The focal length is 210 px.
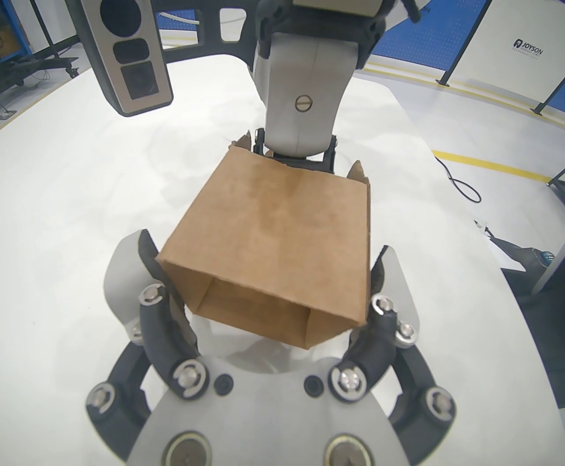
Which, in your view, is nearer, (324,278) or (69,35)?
(324,278)

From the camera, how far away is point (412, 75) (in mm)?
2430

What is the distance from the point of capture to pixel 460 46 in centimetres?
210.8

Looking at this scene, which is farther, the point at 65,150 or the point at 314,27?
the point at 65,150

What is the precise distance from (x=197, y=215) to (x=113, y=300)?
0.04m

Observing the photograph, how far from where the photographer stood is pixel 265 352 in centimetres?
13.5

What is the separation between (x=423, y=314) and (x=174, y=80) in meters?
0.47

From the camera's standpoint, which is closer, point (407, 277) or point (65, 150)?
point (407, 277)

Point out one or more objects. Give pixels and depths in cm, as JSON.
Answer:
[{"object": "carton", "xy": [282, 230], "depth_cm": 8.9}]

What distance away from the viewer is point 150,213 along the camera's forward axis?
18.5 cm

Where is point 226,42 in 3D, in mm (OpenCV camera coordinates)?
(-30, -133, 138)

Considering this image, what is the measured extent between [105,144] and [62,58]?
97.90 inches

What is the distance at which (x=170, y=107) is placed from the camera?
29.5 cm

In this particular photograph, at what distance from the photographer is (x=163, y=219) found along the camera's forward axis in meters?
0.18

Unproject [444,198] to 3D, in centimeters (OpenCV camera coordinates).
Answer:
(21.8, -4.8, 25.4)

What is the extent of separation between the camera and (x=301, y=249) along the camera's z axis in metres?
0.09

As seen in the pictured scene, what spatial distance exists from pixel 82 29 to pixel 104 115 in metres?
0.24

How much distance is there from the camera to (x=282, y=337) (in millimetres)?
128
